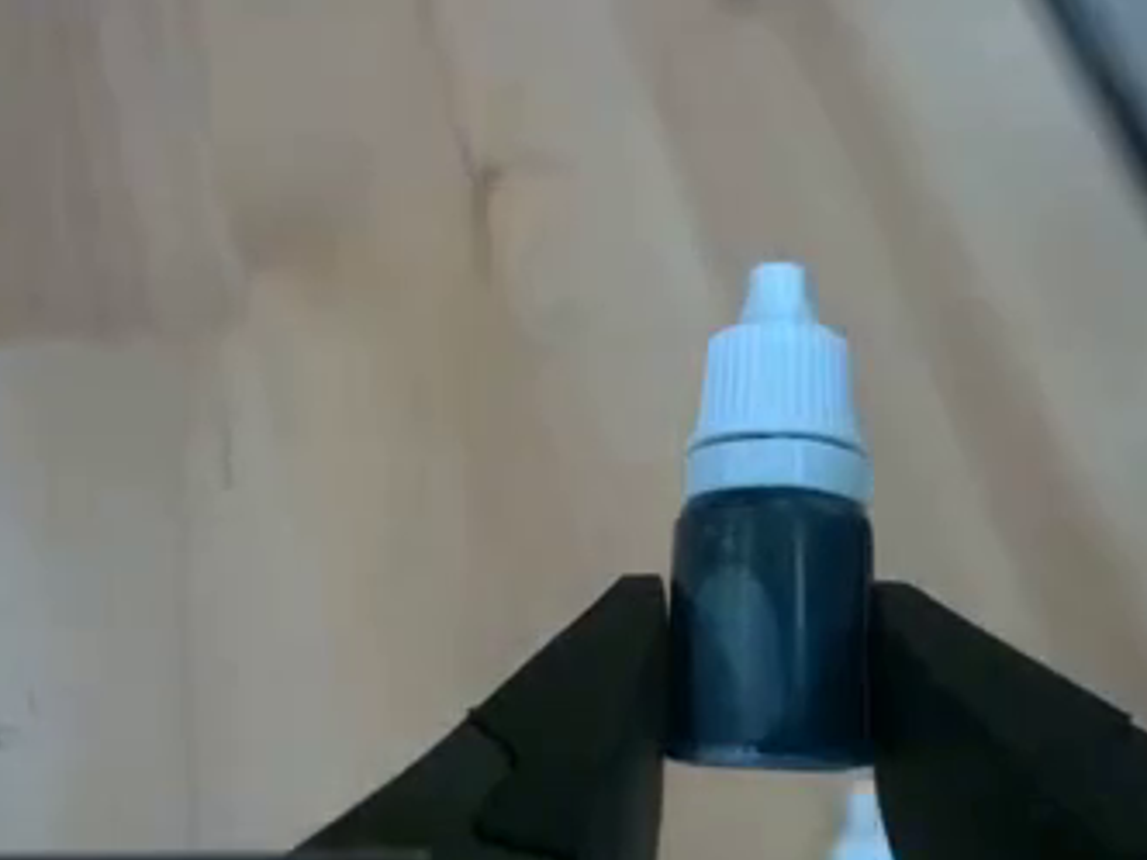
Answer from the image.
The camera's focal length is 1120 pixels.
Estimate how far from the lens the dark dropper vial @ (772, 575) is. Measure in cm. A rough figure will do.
10
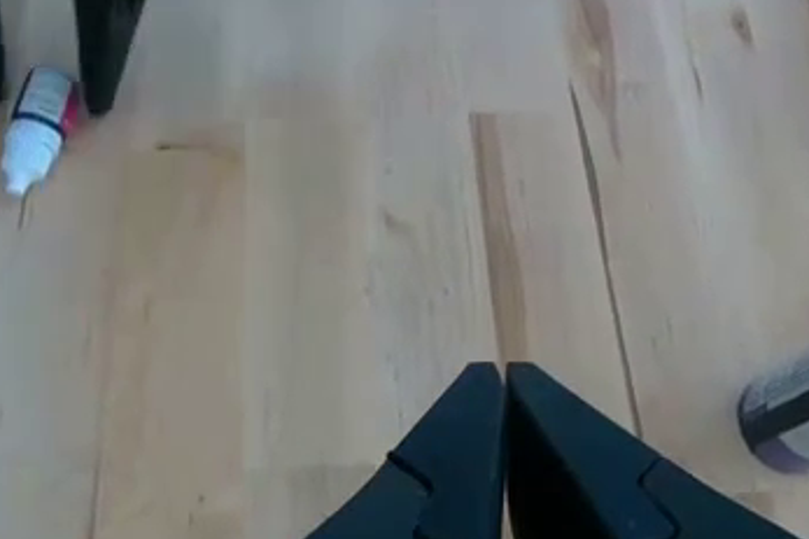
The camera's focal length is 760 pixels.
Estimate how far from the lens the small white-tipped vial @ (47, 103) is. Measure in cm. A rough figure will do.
27
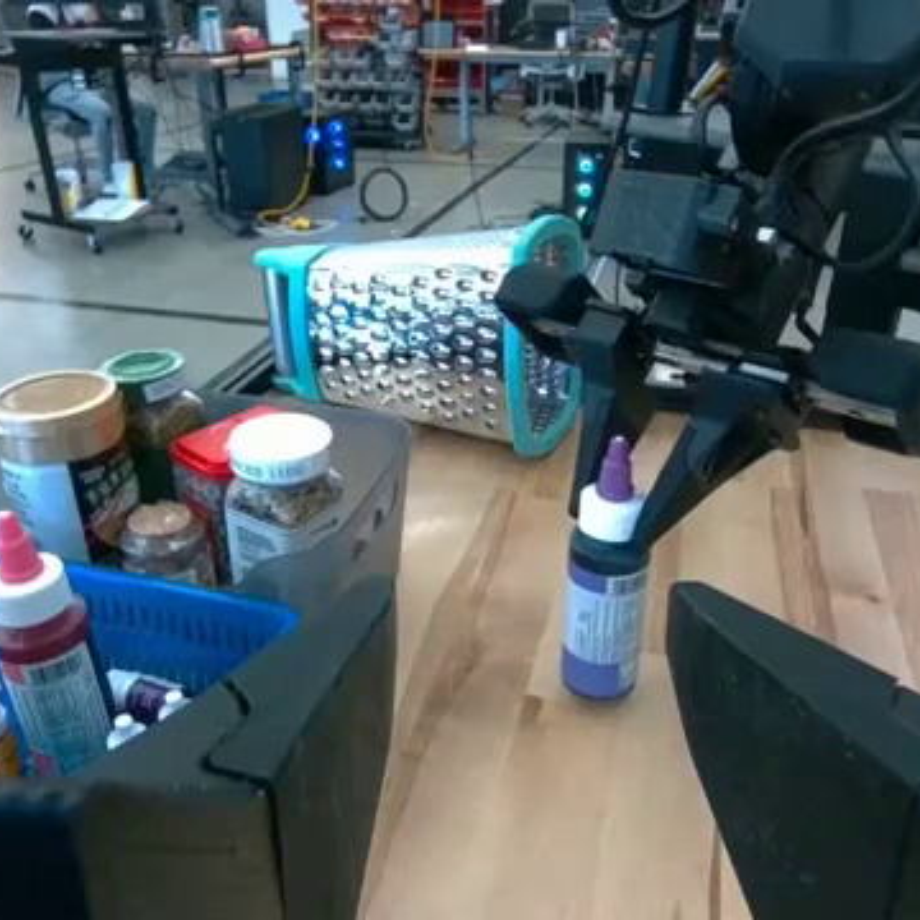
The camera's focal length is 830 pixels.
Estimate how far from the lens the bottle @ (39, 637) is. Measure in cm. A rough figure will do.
30
